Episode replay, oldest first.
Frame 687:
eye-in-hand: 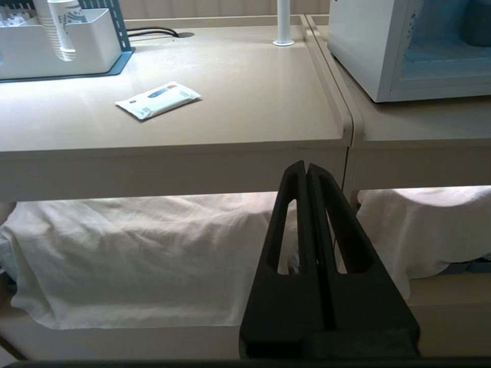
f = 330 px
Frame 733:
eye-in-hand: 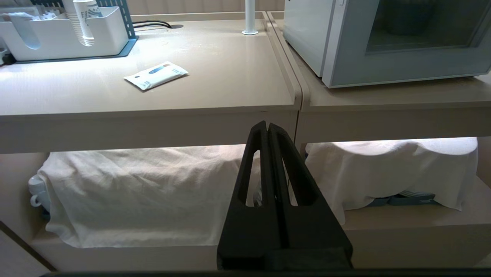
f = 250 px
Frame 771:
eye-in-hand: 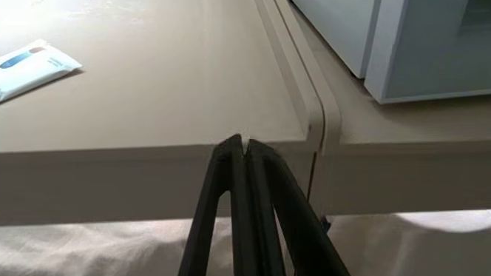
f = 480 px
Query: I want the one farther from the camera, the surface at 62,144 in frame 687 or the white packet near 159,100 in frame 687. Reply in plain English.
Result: That would be the white packet near 159,100 in frame 687.
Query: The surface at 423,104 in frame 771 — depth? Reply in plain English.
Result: It's 521 mm away.
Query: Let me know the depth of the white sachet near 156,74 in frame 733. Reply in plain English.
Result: Close to 602 mm.
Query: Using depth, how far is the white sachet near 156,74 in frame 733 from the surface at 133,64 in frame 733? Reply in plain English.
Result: They're about 120 mm apart.
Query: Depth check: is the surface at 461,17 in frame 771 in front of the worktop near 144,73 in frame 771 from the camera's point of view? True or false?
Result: True.
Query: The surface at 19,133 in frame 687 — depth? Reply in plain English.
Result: The depth is 567 mm.
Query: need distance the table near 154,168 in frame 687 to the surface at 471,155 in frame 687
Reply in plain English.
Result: I'd say 496 mm.
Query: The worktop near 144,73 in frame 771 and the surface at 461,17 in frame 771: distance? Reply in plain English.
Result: approx 324 mm
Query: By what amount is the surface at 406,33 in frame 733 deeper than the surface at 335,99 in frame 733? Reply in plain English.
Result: Close to 125 mm.
